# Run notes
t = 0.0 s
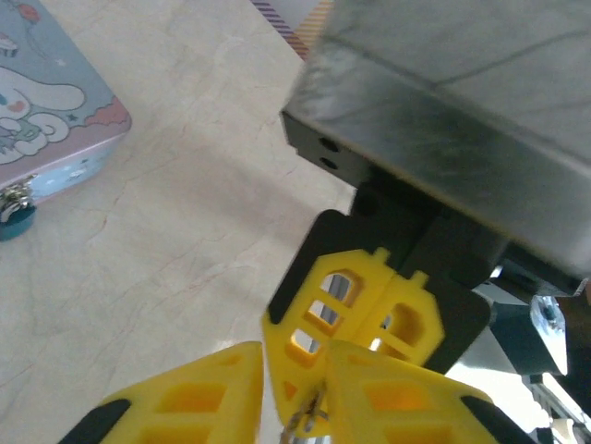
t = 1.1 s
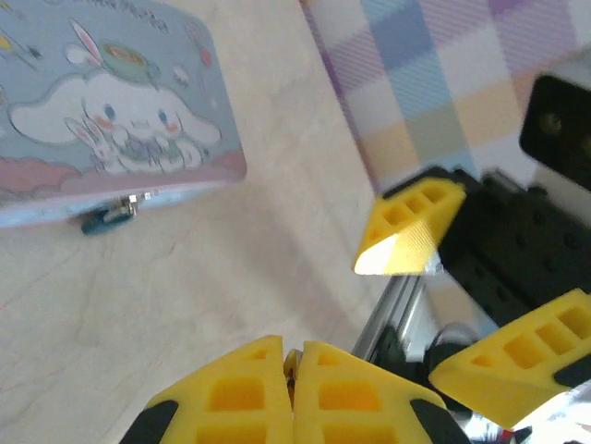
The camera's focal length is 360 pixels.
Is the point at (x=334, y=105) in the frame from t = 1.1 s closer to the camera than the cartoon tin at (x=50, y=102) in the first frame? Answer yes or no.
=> no
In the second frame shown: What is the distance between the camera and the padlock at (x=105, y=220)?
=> 22.8cm
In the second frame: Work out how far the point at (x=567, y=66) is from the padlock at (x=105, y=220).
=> 24.4cm
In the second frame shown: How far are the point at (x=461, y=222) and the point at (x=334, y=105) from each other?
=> 47.5cm
